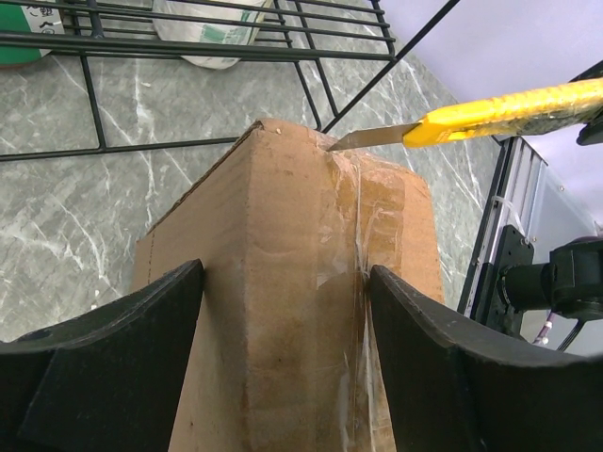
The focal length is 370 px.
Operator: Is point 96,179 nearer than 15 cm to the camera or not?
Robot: No.
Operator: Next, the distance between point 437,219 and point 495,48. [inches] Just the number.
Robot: 11.0
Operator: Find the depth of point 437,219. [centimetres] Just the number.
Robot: 50.2
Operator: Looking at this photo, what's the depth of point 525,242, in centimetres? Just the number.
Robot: 57.4
